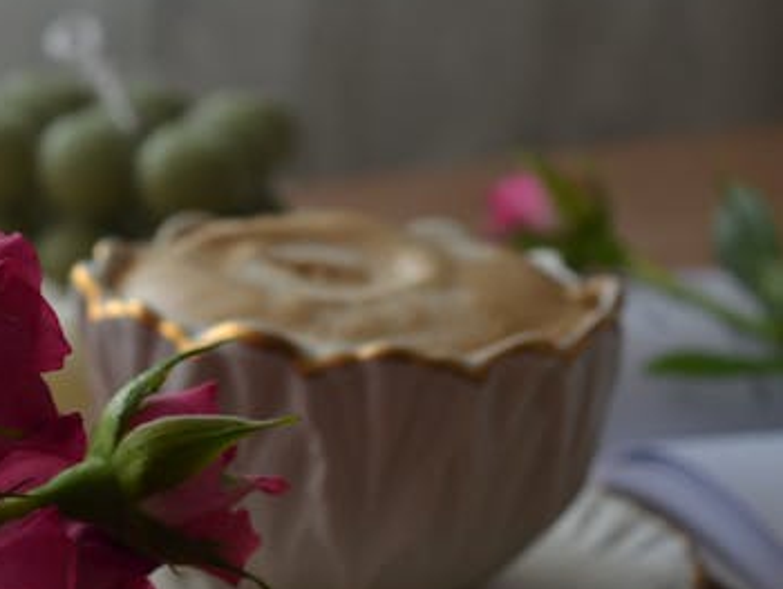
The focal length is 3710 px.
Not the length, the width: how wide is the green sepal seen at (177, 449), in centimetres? Maybe 0.9 cm.
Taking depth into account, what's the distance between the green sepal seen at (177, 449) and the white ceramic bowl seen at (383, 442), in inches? About 7.5 in apart.
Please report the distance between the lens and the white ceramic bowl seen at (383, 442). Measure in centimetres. The white ceramic bowl seen at (383, 442) sits about 71.3 cm away.
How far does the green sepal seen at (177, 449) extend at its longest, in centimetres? I make the green sepal seen at (177, 449) about 2.6 cm.
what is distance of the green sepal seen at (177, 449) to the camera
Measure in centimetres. 52.6 cm, roughly.
